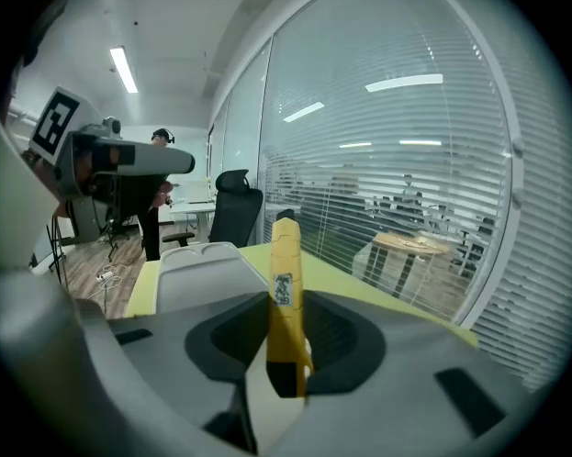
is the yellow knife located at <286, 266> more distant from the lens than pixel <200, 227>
no

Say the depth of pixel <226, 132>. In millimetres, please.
1406 millimetres

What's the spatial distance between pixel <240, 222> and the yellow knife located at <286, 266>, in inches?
31.7 inches

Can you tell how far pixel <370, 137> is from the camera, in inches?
12.5 inches

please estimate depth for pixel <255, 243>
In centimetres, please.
104.2 centimetres

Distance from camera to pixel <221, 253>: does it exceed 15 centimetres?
yes

